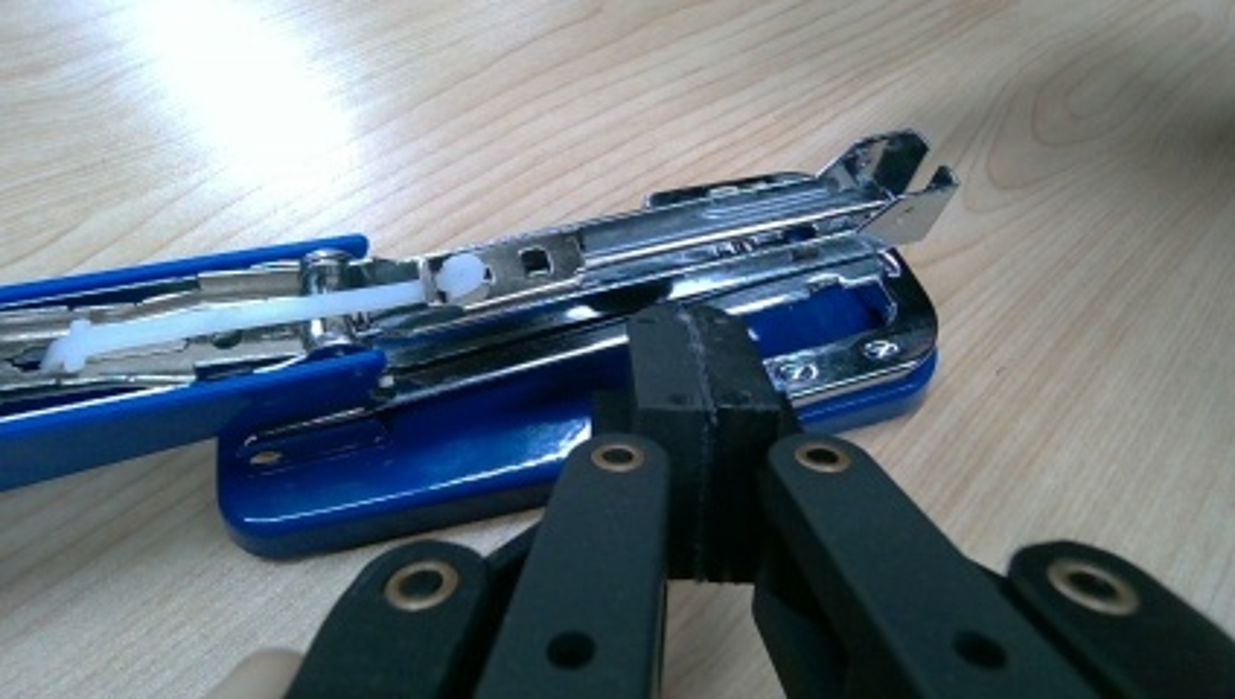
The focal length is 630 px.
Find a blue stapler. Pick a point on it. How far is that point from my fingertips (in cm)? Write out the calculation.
Where the fingertips would meet: pixel (675, 385), depth ≈ 11.2 cm
Blue stapler: pixel (388, 382), depth ≈ 9.8 cm
Ahead = object depth - fingertip depth = 9.8 - 11.2 = -1.4 cm
Right of the fingertips ≈ -4.6 cm
Down from the fingertips ≈ -0.1 cm
Distance = √(ahead² + right² + down²) = √((-1.4)² + (-4.6)² + (-0.1)²) = 4.8 cm
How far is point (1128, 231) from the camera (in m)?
0.162
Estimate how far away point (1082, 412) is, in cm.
13.0
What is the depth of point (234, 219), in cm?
14.2
